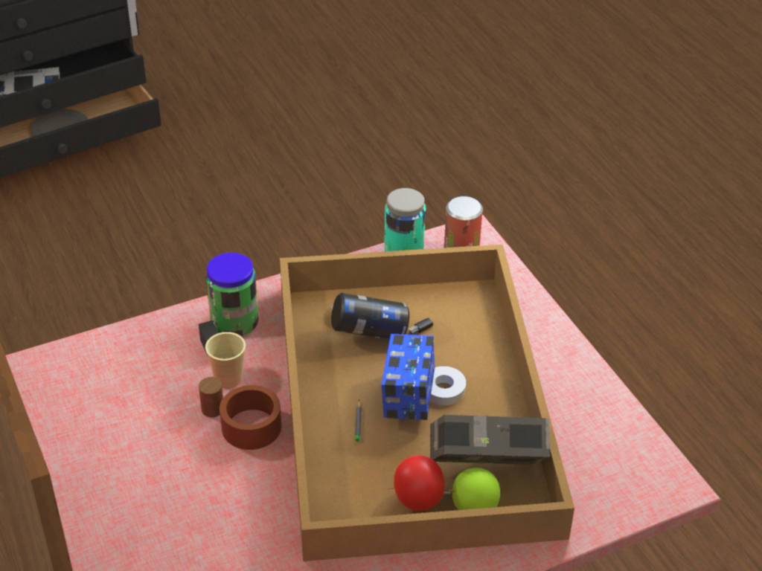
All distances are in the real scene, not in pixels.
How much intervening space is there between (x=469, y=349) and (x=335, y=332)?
234 mm

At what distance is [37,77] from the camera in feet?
12.912

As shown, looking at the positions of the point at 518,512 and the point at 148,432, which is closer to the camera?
the point at 518,512

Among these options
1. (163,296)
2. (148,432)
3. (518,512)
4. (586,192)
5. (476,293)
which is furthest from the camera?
(586,192)

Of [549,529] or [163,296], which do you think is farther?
[163,296]

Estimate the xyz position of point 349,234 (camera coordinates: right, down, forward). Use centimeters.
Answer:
(-9.0, -14.4, 378.9)

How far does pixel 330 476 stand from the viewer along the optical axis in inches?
82.27

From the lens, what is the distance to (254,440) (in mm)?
2119

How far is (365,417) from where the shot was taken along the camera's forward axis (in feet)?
7.163

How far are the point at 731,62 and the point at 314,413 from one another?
9.160ft

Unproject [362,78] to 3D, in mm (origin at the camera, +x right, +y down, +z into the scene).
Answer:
(-60, -679, 4381)

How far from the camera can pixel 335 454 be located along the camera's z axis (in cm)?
212.4

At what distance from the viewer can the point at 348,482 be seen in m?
2.081

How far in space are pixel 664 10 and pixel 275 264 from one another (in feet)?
6.198

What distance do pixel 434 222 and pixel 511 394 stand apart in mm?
1648

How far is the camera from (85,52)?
406.9cm

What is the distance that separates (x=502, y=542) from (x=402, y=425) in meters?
0.276

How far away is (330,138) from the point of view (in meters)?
4.130

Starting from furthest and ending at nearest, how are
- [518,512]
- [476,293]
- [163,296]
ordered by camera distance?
[163,296]
[476,293]
[518,512]

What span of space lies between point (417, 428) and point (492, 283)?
1.251 feet

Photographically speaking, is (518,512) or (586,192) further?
(586,192)

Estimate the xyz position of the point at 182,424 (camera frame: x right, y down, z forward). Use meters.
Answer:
(-0.322, 0.225, 2.172)

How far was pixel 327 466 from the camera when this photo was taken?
2105 mm
